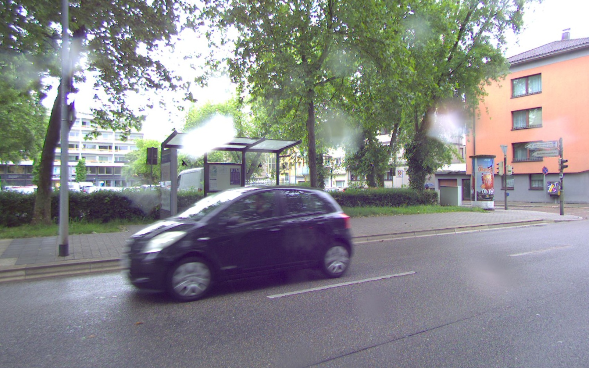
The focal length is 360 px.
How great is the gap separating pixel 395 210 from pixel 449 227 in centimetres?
376

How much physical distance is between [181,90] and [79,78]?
798 cm

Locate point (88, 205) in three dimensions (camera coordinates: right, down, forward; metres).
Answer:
(-7.11, 0.71, 12.11)

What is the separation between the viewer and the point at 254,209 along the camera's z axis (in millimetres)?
5721

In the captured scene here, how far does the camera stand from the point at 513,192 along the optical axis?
111 feet

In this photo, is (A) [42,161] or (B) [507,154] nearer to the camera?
(A) [42,161]

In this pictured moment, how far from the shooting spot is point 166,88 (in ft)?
45.6

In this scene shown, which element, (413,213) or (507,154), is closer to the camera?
(413,213)

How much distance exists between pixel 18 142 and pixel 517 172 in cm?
6148

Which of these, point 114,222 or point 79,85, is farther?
point 79,85

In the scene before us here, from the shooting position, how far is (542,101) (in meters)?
31.5

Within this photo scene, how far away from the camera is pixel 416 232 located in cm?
1154

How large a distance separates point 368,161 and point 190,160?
45.9 metres

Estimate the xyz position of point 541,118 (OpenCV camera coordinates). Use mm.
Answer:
(20736, -5348, 31576)

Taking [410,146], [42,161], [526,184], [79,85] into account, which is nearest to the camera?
[42,161]

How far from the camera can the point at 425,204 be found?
1896cm

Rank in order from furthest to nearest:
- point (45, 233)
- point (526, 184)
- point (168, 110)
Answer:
point (526, 184)
point (168, 110)
point (45, 233)

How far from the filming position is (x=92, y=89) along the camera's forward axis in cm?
1451

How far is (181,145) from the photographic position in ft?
40.1

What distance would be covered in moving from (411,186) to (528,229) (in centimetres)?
954

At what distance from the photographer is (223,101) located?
39.0m

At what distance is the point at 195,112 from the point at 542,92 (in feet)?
108

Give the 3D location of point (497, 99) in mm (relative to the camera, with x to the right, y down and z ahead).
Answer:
(18649, -7571, 34338)
